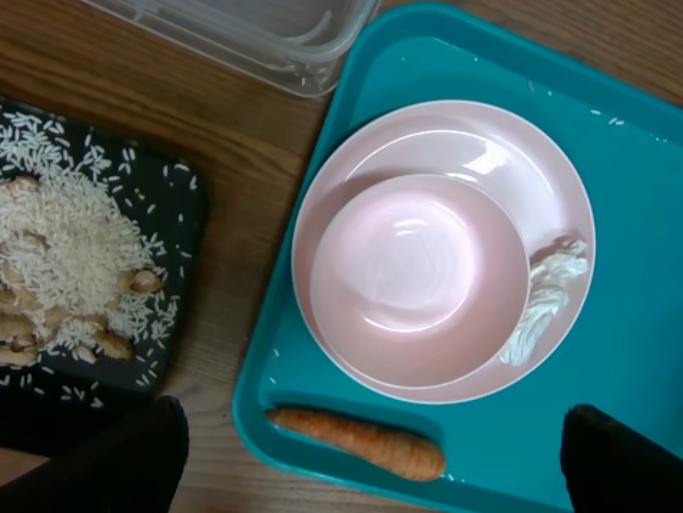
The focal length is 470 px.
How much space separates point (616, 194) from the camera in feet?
0.956

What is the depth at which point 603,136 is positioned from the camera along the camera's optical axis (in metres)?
0.284

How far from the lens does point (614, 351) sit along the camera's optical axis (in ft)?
1.028

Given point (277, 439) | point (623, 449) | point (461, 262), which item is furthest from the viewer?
point (277, 439)

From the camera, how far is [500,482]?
0.332 metres

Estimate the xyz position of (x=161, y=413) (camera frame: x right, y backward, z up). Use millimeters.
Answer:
(-33, -88, -29)

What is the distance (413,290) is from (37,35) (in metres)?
0.256

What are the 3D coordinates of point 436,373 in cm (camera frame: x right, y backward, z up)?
(5.7, -27.6, -7.0)

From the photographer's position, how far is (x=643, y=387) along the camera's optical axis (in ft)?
1.049

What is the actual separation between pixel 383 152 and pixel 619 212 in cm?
16.4

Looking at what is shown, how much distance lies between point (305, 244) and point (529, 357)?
15.9 cm

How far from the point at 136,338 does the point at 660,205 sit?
351mm

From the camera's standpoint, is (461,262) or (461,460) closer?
(461,262)

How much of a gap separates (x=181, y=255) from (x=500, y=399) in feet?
0.764

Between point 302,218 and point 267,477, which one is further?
point 267,477

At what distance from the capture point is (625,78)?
0.915 feet

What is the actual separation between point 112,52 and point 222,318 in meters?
0.166

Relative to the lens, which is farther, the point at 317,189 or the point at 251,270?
the point at 251,270

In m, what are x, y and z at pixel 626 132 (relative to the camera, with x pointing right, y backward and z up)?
(0.183, -0.284, 0.080)

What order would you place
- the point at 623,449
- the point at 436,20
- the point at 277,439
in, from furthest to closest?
the point at 277,439, the point at 436,20, the point at 623,449

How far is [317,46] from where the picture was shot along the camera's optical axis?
0.864 ft

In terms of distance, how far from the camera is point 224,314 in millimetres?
301

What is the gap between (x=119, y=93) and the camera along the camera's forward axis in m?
0.273
